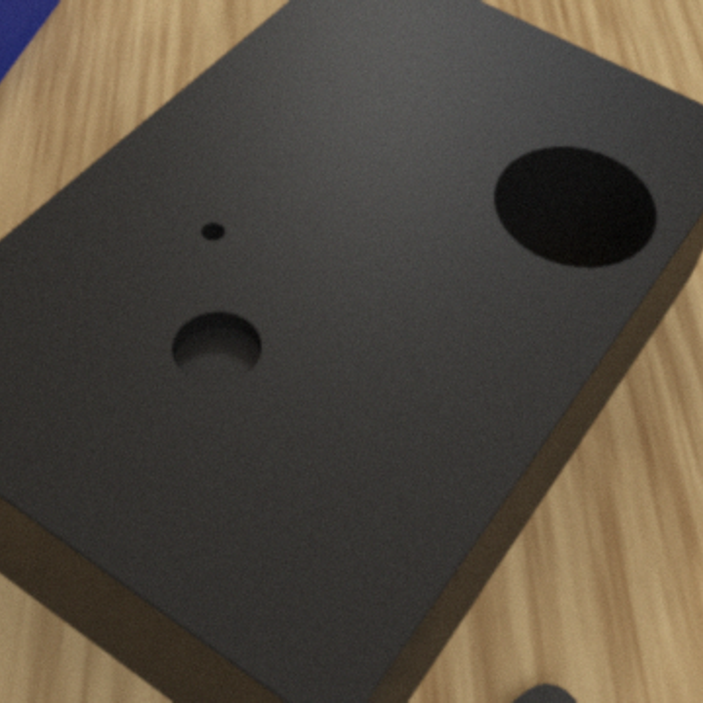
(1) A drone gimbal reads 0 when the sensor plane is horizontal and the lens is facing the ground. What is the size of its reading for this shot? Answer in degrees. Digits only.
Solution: 35
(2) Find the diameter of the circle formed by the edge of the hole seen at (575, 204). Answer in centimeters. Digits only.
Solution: 4.4
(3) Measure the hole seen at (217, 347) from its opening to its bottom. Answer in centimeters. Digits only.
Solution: 0.6
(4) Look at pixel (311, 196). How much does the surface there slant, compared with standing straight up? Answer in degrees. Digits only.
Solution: 90
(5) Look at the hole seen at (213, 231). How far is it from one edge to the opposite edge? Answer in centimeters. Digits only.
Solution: 0.6
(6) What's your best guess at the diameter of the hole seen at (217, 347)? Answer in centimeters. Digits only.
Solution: 2.1
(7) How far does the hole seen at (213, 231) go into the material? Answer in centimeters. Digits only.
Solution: 0.6
